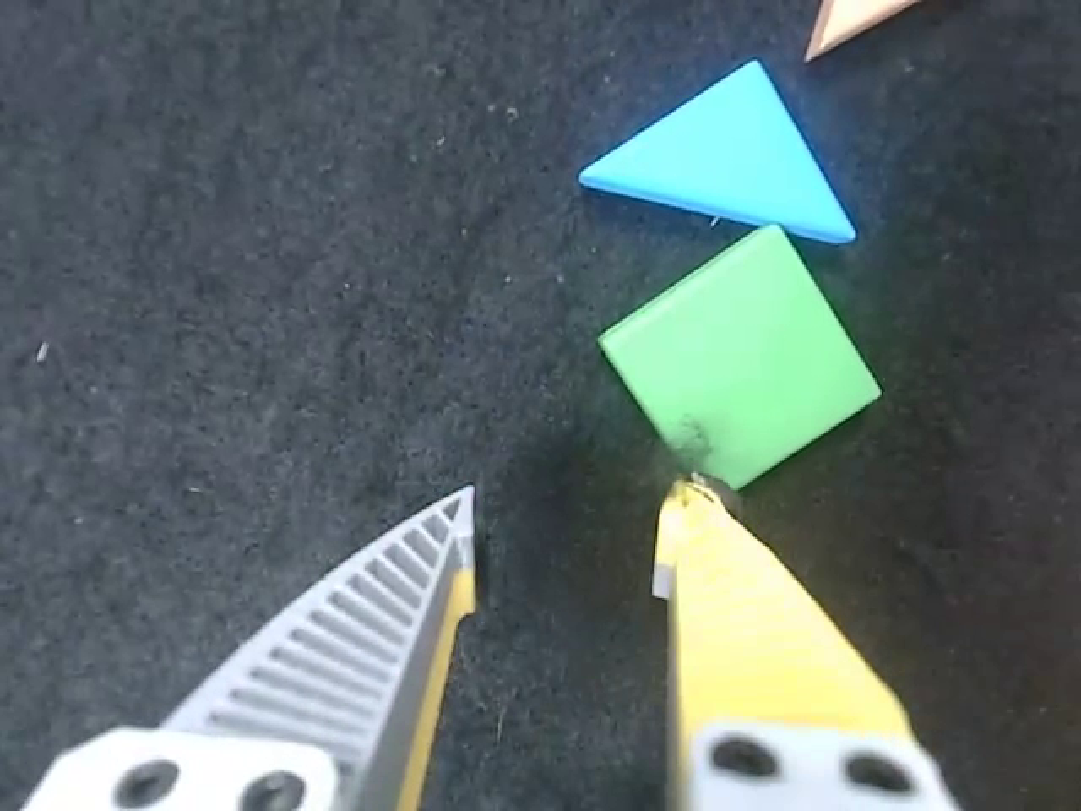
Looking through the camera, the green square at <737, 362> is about 130 mm away.
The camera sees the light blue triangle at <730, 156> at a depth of 128 mm.
